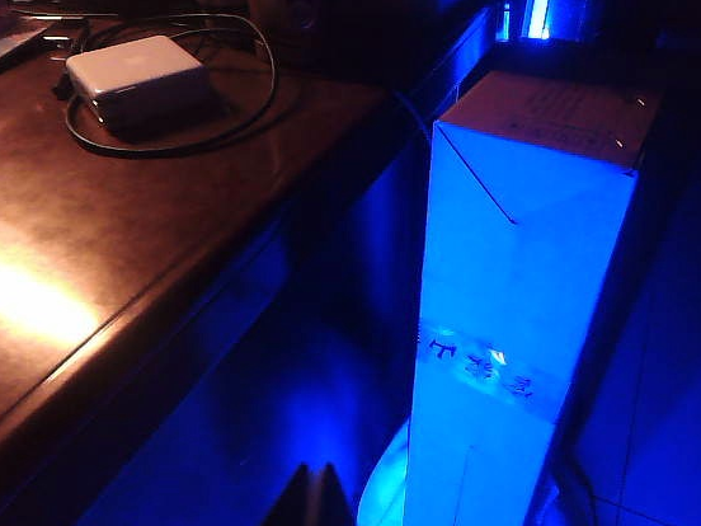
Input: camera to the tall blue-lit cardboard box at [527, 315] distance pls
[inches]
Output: 14.9 inches.
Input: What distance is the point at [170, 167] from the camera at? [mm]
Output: Depth: 365 millimetres.
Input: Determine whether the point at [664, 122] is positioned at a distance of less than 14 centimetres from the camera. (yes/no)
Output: no
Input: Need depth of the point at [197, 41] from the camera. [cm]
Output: Maybe 54.0 centimetres.
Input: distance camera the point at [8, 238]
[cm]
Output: Looks like 31.2 centimetres.
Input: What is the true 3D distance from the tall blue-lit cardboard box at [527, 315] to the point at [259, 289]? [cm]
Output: 17.6 centimetres or so.
